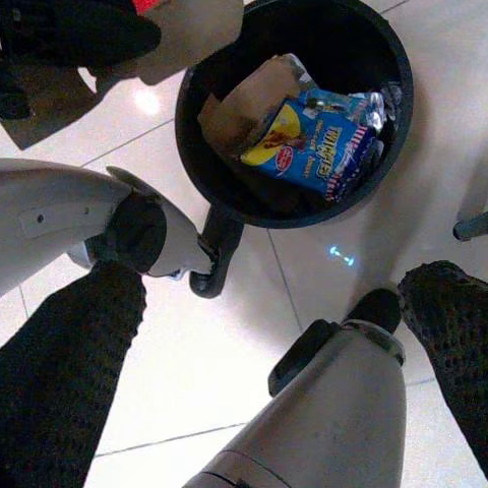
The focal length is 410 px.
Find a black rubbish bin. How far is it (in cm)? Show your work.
Location: (316, 25)
Edges: (176, 113), (411, 113)
Size in the image = 411 - 176 = 235 px
True size ≈ 26.3 cm
Distance = focal length · true size / size in the image = 410 · 26.3 / 235 = 45.9 cm
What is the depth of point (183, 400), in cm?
69.4
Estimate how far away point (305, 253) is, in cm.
63.2
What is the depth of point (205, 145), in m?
0.53
